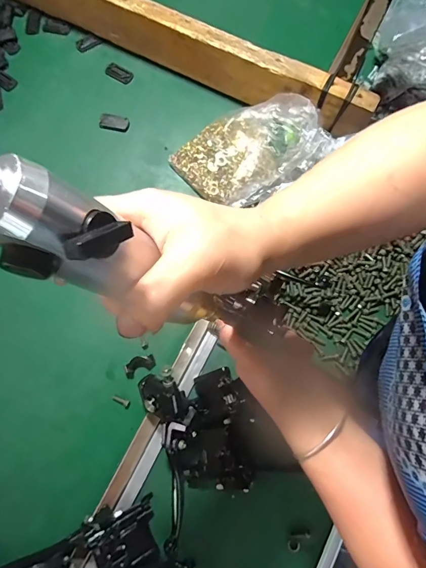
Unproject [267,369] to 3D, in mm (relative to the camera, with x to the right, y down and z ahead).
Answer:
(49, 77, 330)

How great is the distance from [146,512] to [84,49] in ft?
2.427

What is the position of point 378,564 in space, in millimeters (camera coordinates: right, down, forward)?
(121, 206, 267)

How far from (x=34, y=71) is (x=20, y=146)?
0.472 feet

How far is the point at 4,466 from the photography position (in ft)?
1.658

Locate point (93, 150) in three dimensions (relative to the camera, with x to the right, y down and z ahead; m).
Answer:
(-0.198, -0.222, 0.606)

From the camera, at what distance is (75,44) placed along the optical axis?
25.16 inches

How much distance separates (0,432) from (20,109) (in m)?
0.518

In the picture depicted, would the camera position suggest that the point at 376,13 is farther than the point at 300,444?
Yes

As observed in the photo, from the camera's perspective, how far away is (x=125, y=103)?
618 millimetres

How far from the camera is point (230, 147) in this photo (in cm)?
56.7

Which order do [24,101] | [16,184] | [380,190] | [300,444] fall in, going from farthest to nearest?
[24,101] > [300,444] > [380,190] > [16,184]

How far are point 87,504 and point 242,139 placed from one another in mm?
561

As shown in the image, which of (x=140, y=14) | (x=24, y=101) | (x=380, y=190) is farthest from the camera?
(x=24, y=101)

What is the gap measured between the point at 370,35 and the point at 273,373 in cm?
42.9

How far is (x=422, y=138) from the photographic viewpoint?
9.26 inches

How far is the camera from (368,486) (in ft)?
0.945

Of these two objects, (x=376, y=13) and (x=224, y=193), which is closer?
(x=376, y=13)

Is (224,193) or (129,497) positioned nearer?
(129,497)

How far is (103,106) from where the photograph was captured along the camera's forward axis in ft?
2.021

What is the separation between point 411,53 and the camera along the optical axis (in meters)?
0.567

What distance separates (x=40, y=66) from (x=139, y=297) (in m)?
0.663

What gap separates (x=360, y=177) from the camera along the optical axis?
231 millimetres
